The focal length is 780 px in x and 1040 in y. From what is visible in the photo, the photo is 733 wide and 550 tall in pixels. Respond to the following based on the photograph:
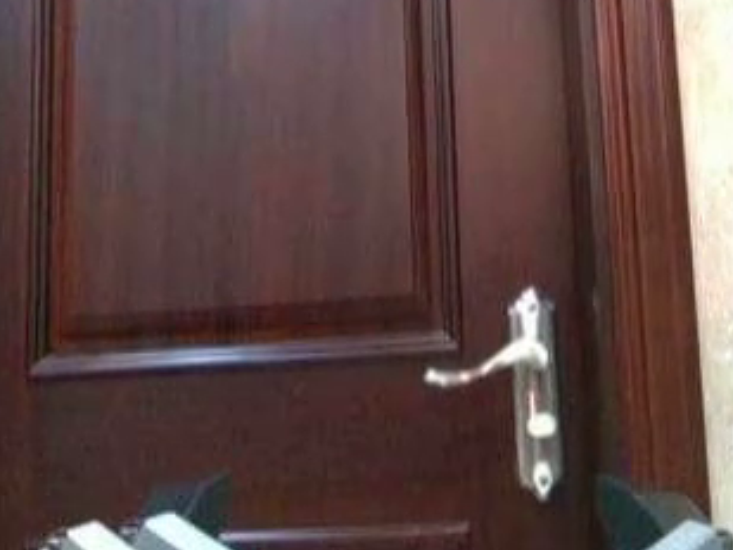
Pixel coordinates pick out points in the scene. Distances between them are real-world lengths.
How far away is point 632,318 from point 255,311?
347 millimetres

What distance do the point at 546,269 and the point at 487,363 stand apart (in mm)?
95

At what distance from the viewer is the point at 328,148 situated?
755 mm

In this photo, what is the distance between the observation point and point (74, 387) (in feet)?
2.48

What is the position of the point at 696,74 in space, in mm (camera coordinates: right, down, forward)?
(273, -125, 630)

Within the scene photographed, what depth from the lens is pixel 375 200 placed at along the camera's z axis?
745mm

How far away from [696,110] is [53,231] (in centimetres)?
60.7

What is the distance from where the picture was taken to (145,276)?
76.1 cm

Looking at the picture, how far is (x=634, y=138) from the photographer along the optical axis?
62.0cm

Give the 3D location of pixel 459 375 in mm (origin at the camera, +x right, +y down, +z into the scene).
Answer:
(81, 65, 681)

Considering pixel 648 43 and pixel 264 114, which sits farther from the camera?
pixel 264 114

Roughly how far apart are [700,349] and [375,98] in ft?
1.12

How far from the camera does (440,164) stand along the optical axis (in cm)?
73.9

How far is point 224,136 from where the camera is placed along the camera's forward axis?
0.77 m

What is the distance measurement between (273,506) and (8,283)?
315 millimetres

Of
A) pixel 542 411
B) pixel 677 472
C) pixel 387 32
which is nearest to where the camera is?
pixel 677 472

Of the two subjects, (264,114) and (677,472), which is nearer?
(677,472)

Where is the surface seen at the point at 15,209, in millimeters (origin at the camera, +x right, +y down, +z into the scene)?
(-354, -50, 777)

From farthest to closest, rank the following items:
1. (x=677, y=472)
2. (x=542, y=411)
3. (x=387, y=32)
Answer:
1. (x=387, y=32)
2. (x=542, y=411)
3. (x=677, y=472)

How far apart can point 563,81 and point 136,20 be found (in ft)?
1.41

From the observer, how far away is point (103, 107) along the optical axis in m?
0.78

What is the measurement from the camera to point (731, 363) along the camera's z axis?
60.6cm

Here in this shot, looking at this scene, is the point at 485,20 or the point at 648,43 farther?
the point at 485,20
